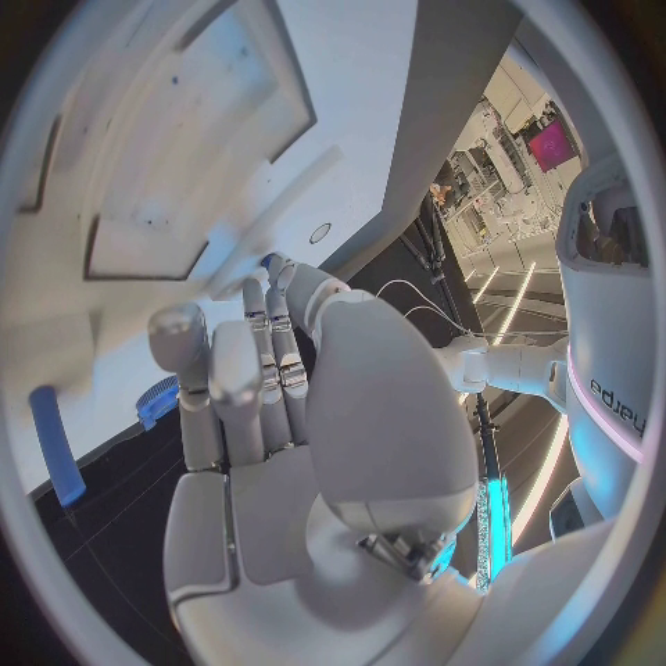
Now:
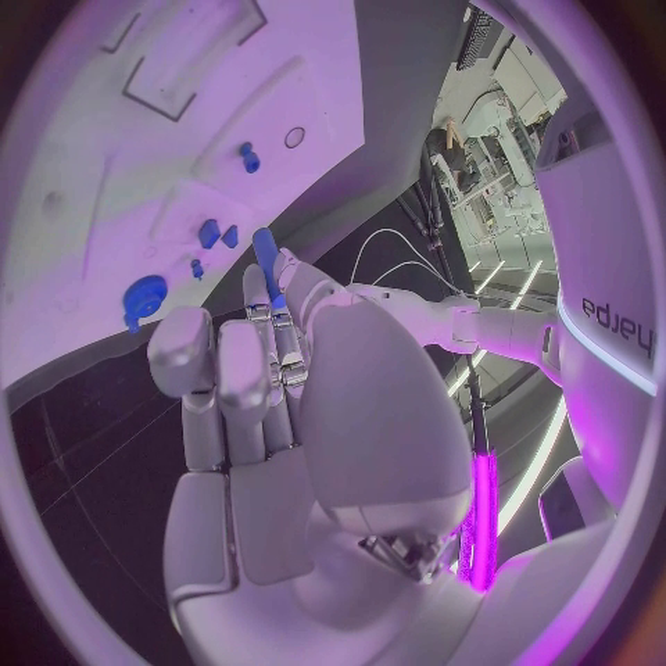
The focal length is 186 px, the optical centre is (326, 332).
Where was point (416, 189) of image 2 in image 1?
[418, 225]
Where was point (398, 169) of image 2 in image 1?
[405, 216]
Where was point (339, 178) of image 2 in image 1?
[352, 244]
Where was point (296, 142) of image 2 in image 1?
[320, 236]
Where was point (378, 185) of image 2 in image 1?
[385, 234]
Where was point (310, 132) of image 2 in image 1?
[335, 224]
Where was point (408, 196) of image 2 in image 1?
[409, 230]
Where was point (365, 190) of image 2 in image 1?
[373, 242]
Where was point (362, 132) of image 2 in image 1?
[381, 203]
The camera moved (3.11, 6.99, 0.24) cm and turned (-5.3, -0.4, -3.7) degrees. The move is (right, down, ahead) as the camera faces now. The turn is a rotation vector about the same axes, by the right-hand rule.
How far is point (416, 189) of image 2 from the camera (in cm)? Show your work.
Match in image 1: (418, 225)
Lens distortion: too large to triangulate
Depth ≈ 60.3 cm
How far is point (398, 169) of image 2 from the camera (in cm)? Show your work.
Match in image 1: (405, 216)
Lens distortion: too large to triangulate
Depth ≈ 36.0 cm
